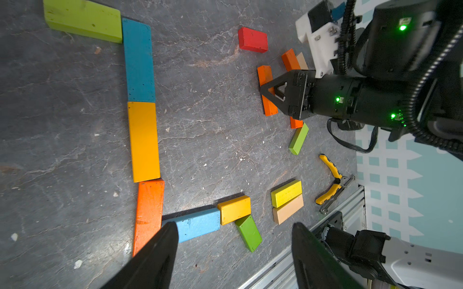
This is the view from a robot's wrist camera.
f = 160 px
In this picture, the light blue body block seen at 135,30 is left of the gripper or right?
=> Left.
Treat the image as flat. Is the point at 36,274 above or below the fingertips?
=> Below.
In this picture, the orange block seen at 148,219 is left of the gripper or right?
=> Left.
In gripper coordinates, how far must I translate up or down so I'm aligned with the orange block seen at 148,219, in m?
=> 0.083 m down.
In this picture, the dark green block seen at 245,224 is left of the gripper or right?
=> Right.
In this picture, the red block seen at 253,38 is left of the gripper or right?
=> Right.
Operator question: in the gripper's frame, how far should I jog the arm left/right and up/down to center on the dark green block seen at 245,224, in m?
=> 0.021 m right, 0.162 m down.
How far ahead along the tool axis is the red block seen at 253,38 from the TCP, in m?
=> 0.282 m.
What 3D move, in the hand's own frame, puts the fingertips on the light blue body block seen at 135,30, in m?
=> 0.116 m left, 0.110 m up, 0.165 m forward.
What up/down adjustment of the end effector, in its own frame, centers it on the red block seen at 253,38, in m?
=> 0.110 m up.
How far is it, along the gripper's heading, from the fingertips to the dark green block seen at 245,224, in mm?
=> 127 mm.
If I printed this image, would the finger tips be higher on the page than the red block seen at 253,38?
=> No.
